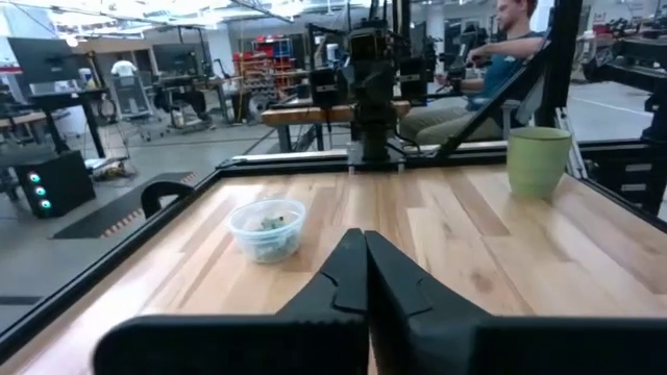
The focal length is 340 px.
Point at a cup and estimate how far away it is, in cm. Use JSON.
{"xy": [538, 149], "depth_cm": 51.0}
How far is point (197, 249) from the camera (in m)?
0.482
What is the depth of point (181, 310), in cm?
36.1
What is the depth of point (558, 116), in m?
0.678
